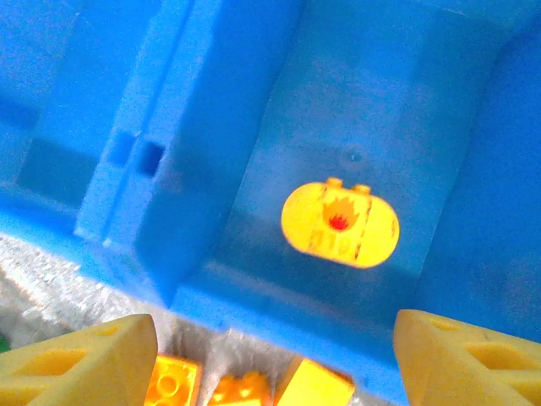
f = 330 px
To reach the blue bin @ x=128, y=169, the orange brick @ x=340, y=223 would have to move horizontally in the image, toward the left.
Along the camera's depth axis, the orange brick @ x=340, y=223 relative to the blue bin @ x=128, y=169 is farther.
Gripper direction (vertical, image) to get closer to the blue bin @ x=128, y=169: up.
